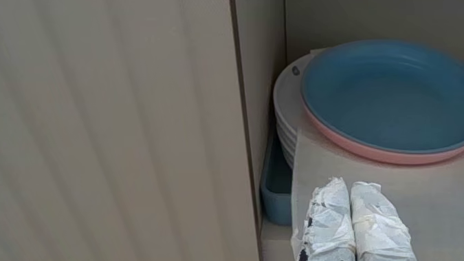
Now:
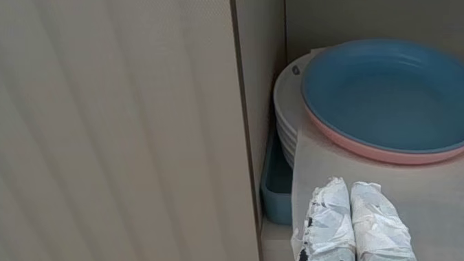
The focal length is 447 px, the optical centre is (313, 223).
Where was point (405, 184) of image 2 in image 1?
[405, 185]
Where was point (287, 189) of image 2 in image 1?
[287, 189]
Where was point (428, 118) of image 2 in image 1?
[427, 119]
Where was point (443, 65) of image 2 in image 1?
[442, 66]
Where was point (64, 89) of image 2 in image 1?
[64, 90]
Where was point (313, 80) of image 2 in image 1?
[313, 81]
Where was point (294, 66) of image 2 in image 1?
[294, 67]
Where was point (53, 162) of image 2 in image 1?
[54, 163]
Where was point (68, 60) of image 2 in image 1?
[68, 61]
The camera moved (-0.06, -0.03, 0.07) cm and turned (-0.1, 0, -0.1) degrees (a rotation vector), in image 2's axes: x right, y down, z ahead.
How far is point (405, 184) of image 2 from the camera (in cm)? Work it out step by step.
In image 1: (405, 185)
Lens distortion: small
Without the rotation = (405, 185) rotated by (0.1, 0, 0.1) degrees = (405, 184)
Shift in x = 405 - 405 = 0 px, too small to triangulate
Depth: about 39.7 cm
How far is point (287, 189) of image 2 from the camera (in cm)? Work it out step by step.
In image 1: (287, 189)
Lens distortion: small
Without the rotation = (287, 189) rotated by (0.1, 0, 0.1) degrees = (287, 188)
Shift in y = 188 - 189 = -1 px, too small to triangulate
Depth: about 40.8 cm
